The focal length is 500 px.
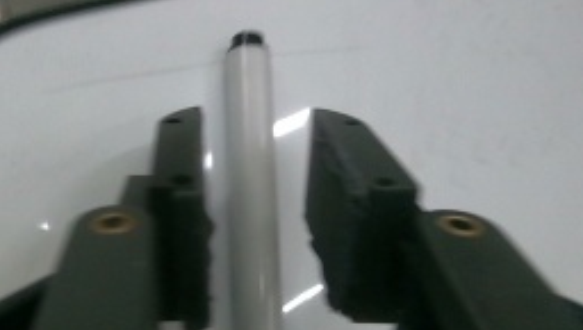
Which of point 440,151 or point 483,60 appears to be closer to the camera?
point 440,151

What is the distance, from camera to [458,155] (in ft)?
0.529

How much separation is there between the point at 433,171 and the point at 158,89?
8.5cm

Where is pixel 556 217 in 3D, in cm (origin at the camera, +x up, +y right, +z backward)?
(-1.8, 8.8, -17.7)

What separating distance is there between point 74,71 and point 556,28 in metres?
0.179

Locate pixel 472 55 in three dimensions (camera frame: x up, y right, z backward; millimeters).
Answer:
(36, 59, -177)

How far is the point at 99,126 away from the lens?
107mm

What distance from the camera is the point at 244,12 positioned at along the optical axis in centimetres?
13.5

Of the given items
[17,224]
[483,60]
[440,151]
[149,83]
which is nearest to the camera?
[17,224]

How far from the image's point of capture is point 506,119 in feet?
0.581

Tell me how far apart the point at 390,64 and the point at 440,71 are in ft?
0.066

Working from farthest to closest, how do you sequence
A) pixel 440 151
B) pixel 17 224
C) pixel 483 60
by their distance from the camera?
1. pixel 483 60
2. pixel 440 151
3. pixel 17 224

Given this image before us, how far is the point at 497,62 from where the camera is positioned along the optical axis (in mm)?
182

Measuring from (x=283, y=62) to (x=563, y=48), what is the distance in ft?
0.405

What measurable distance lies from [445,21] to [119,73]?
0.367ft

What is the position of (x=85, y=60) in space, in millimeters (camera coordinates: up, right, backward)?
(24, -47, -109)

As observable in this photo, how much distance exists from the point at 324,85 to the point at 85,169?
0.230 ft

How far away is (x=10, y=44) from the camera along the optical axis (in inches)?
4.02

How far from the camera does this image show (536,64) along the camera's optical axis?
0.631 feet

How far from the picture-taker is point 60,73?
0.106m

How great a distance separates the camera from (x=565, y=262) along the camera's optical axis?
6.85 inches

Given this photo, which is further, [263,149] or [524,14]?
[524,14]

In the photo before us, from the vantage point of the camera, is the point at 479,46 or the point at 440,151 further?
the point at 479,46
